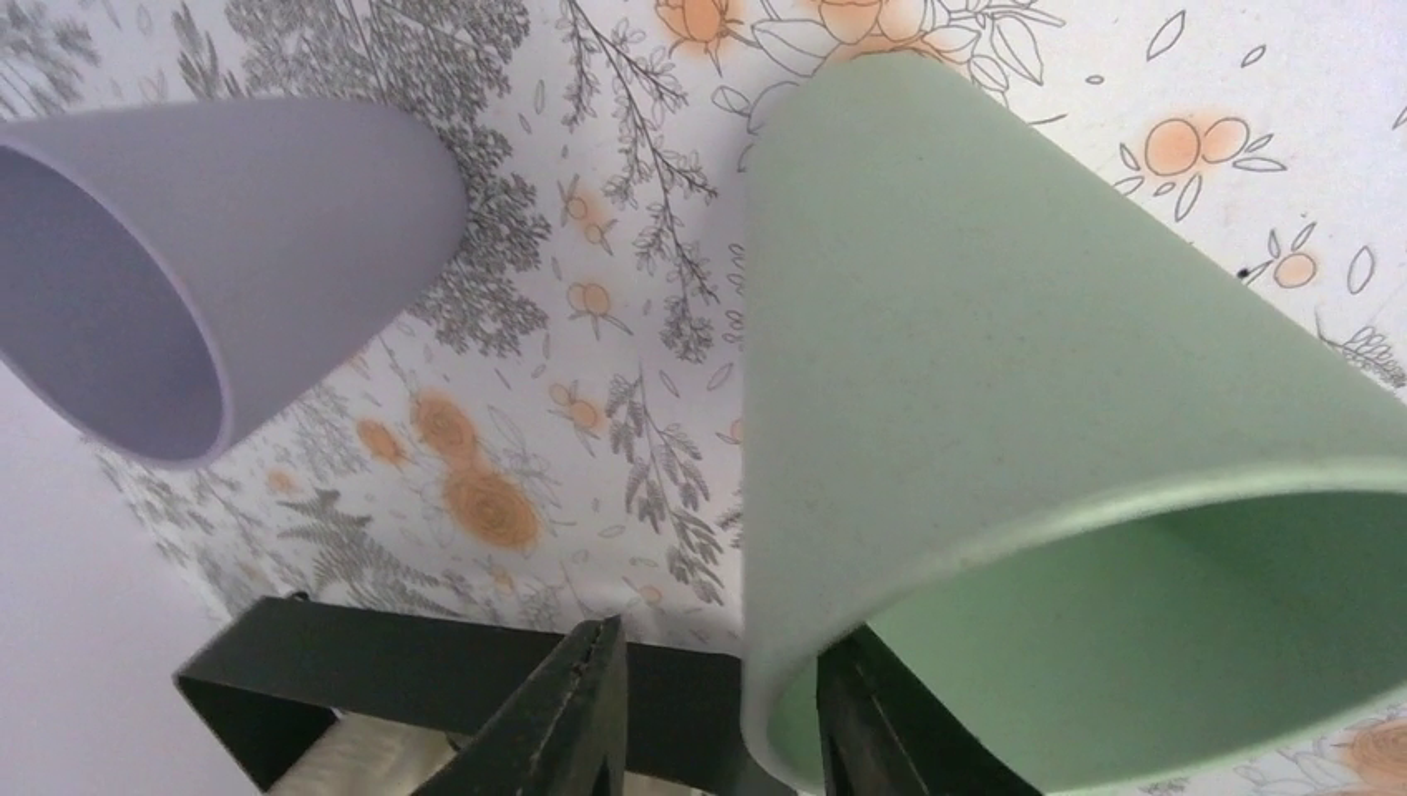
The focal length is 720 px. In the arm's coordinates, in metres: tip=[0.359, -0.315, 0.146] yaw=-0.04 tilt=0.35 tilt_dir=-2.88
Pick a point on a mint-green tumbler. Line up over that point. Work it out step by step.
Mint-green tumbler: at (996, 415)
Where the gripper would land: (873, 286)
Error right in the image ≈ 0.027 m
Error up in the image ≈ 0.040 m (as if seen from straight overhead; perspective puts the point's pixel below the landing spot)
Image right, in the arm's axes = (cos(yaw), sin(yaw)) = (cos(-0.04), sin(-0.04)) = (0.999, -0.040)
Image up, in the arm's axes = (-sin(yaw), cos(yaw)) = (0.040, 0.999)
Move = error right × image right + error up × image up = 0.027 × (0.999, -0.040) + 0.040 × (0.040, 0.999) = (0.029, 0.039) m
Target = tip + move = (0.359, -0.315) + (0.029, 0.039) = (0.388, -0.276) m
Distance to move = √(0.029² + 0.039²) = 0.049 m
Lined up already (within 0.02 m)? 0.049 ≥ 0.02, so no
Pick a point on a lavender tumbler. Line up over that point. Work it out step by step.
Lavender tumbler: at (216, 266)
Where the gripper would land: (873, 286)
Error right in the image ≈ -0.115 m
Error up in the image ≈ 0.031 m
Image right, in the arm's axes = (cos(yaw), sin(yaw)) = (cos(-0.04), sin(-0.04)) = (0.999, -0.040)
Image up, in the arm's axes = (-sin(yaw), cos(yaw)) = (0.040, 0.999)
Move = error right × image right + error up × image up = -0.115 × (0.999, -0.040) + 0.031 × (0.040, 0.999) = (-0.114, 0.036) m
Target = tip + move = (0.359, -0.315) + (-0.114, 0.036) = (0.245, -0.279) m
Distance to move = √((-0.114)² + 0.036²) = 0.120 m
Lined up already (within 0.02 m)? 0.120 ≥ 0.02, so no
